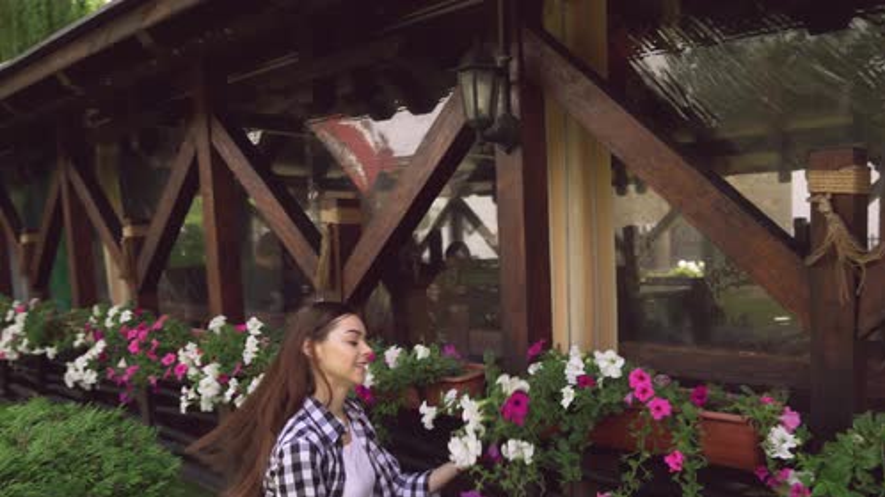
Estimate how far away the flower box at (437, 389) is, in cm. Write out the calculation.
Edge pixels: (403, 396), (485, 379)
True size ≈ 39.4 cm
Apparent size = sqrt((485 - 403)^2 + (396 - 379)^2) = 84 px
Focal length ≈ 750 px
Depth = focal length * true size / apparent size = 750 * 39.4 / 84 = 351.8 cm
